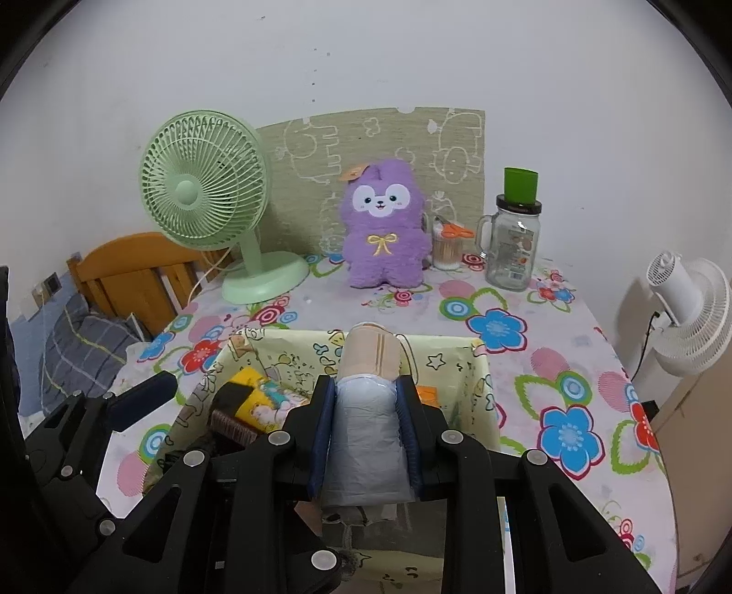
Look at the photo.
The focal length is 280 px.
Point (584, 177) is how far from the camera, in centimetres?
38.0
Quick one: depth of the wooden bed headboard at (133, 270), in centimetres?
65.1
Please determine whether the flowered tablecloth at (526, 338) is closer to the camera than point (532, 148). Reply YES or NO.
YES
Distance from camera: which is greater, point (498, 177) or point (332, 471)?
point (498, 177)
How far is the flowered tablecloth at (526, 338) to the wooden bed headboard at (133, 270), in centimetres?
99.4
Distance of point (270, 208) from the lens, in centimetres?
53.9
